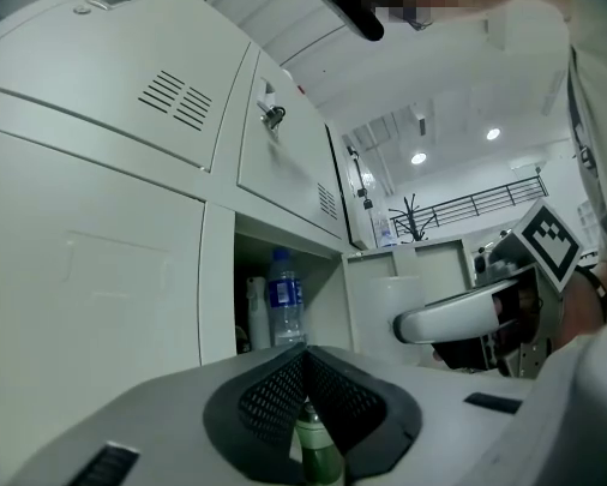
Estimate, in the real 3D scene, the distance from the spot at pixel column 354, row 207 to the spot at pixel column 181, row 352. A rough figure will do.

It comes to 17 inches.

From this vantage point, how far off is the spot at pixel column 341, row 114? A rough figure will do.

51 inches, roughly.

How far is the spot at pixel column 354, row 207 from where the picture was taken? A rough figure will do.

Roughly 17 inches from the viewpoint.

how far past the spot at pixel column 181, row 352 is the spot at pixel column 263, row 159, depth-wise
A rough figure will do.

It's 5 inches deeper.

